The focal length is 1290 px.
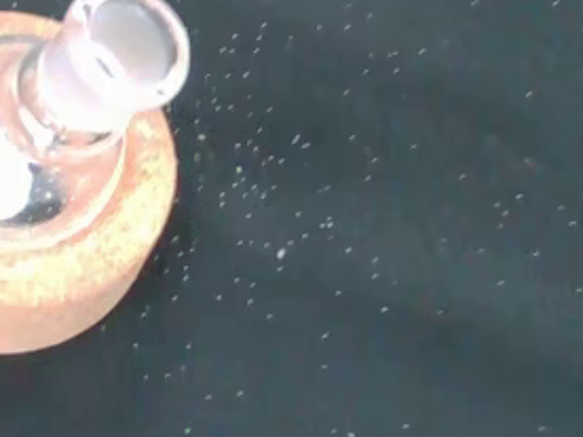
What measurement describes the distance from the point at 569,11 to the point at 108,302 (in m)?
0.196

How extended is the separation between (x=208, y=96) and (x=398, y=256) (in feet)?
0.226

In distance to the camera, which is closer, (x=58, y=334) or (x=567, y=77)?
(x=58, y=334)

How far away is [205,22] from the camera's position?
369 millimetres

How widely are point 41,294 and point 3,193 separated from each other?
0.080ft

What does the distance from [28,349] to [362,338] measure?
8.9 centimetres

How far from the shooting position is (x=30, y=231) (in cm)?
28.8

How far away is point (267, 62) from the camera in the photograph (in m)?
0.371

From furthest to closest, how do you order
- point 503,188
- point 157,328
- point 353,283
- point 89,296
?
1. point 503,188
2. point 353,283
3. point 157,328
4. point 89,296

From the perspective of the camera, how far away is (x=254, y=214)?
0.348 meters

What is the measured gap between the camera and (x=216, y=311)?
1.086 ft

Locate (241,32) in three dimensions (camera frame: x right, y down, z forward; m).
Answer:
(-0.014, -0.054, 0.372)

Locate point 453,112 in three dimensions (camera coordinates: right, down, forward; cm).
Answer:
(4.8, -3.2, 38.6)

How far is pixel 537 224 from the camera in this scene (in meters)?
0.379

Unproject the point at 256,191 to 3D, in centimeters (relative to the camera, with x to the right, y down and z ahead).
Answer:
(-0.9, -0.7, 35.1)

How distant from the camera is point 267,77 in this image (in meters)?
0.369

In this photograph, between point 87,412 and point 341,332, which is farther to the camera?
point 341,332

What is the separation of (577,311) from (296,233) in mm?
84

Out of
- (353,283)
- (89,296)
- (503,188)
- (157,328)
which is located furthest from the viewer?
(503,188)

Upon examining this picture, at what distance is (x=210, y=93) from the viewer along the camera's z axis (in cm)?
35.9

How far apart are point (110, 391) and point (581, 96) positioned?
0.599ft

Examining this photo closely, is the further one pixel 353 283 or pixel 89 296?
pixel 353 283

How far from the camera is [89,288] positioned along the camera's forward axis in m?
0.290
